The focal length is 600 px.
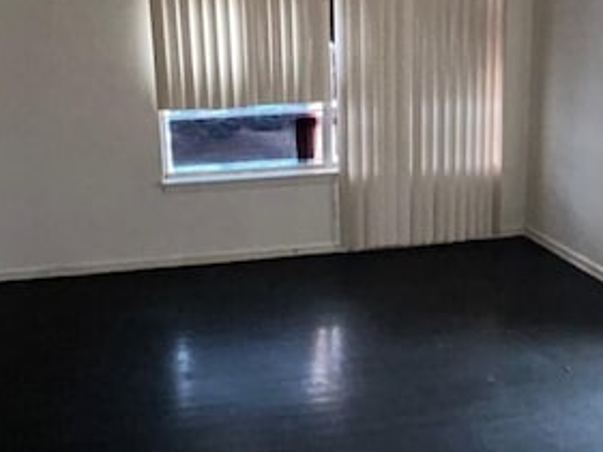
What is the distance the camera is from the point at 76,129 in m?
3.38

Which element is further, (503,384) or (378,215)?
(378,215)

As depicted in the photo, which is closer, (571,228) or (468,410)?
(468,410)

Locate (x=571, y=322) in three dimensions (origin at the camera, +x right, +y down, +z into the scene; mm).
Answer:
(1259, 428, 2931)

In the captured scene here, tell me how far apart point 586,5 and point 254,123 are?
2.00 meters

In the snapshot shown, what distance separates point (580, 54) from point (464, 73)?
2.11ft

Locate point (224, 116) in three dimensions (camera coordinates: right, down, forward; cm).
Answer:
(-48, -69, 364)

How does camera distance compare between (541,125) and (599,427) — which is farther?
(541,125)

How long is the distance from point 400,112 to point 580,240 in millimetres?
1261

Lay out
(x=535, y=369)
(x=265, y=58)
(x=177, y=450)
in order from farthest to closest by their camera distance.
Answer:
1. (x=265, y=58)
2. (x=535, y=369)
3. (x=177, y=450)

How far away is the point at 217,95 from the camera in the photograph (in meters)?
3.38

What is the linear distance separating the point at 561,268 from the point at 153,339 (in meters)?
2.30

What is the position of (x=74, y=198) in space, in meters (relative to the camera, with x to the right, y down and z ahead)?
(-1.35, -0.18, 3.50)

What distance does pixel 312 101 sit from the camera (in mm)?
3492

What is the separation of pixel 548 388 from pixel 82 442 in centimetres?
172

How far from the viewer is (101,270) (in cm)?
364

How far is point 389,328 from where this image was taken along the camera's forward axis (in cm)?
291

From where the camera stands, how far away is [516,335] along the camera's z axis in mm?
2836

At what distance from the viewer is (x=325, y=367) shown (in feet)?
8.54

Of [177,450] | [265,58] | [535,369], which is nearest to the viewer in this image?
[177,450]

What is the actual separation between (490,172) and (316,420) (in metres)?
2.22

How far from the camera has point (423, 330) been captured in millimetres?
2882

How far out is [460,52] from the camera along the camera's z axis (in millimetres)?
3554
